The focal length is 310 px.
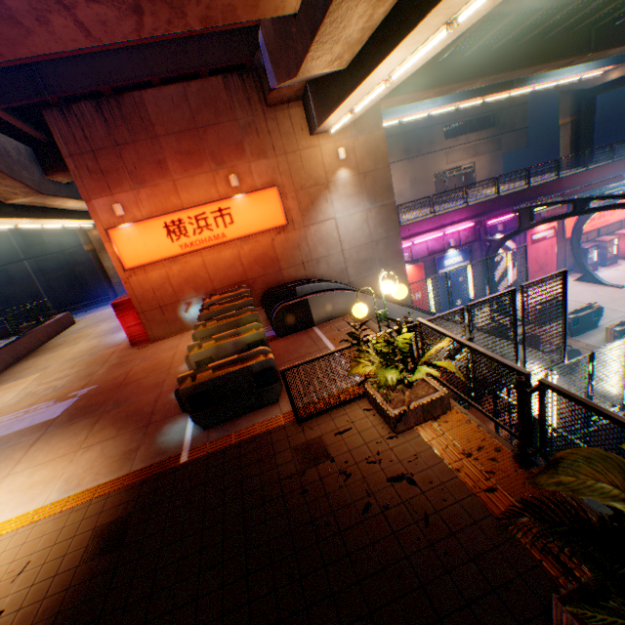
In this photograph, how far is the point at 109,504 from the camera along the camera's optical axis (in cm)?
524

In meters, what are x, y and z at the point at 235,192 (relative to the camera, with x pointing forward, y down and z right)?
(12.66, -4.85, -3.11)

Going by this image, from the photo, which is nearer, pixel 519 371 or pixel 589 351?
pixel 519 371

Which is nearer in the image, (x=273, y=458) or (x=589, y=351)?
(x=273, y=458)

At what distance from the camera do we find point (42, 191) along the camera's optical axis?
513 inches

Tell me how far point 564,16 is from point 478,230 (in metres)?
11.2

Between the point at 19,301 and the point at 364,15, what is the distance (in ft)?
136

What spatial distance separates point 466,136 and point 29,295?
54560 mm

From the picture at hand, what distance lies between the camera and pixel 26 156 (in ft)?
41.9

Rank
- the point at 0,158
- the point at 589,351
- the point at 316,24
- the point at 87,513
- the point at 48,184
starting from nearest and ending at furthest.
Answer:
the point at 87,513 → the point at 316,24 → the point at 0,158 → the point at 48,184 → the point at 589,351

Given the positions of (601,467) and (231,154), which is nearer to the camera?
(601,467)

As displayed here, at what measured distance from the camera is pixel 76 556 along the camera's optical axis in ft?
14.7

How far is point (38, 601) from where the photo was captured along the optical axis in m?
4.00

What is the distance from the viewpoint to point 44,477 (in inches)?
252

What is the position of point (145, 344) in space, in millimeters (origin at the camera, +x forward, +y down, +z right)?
(13227, 1343, -7047)

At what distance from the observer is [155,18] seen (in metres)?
5.87

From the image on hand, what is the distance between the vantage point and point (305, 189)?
13.3 m

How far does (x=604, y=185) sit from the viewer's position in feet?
57.9

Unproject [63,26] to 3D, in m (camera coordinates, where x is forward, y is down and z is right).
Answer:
(5.47, -5.00, -4.35)

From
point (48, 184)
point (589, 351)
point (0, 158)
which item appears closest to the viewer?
point (0, 158)

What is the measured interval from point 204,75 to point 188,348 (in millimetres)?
10670

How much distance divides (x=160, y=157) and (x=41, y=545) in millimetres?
11724

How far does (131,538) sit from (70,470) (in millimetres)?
2996
